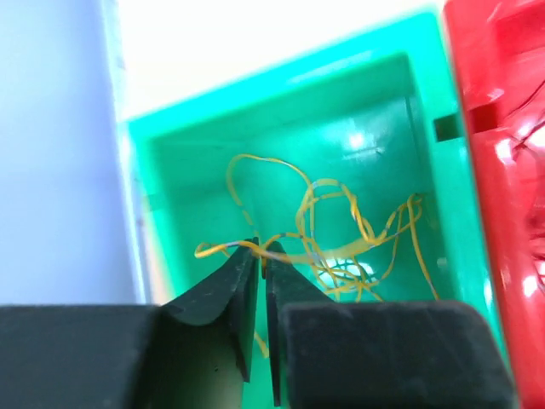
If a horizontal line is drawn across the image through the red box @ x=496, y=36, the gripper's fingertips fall below it.
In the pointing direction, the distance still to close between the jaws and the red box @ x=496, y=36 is 1 cm.
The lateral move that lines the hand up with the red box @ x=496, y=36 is 7 cm right.
